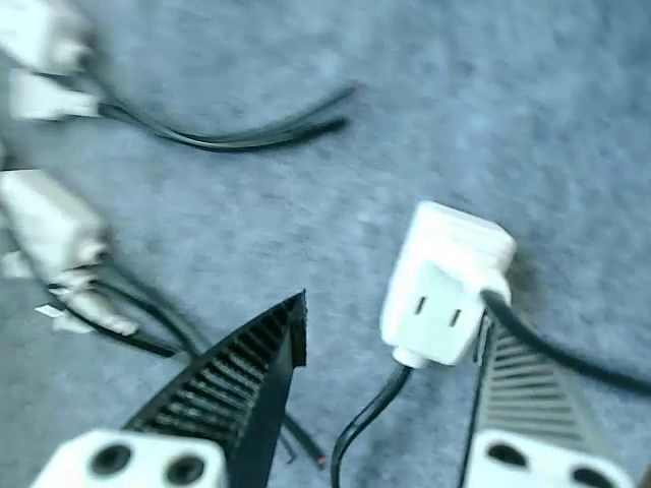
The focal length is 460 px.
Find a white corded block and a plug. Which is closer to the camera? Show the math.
White corded block: pixel (44, 33), depth ≈ 18.8 cm
Plug: pixel (455, 253), depth ≈ 14.4 cm
Depths: 14.4 < 18.8
Answer: plug
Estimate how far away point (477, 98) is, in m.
0.151
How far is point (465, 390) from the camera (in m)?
0.172
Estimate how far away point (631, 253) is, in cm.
14.4
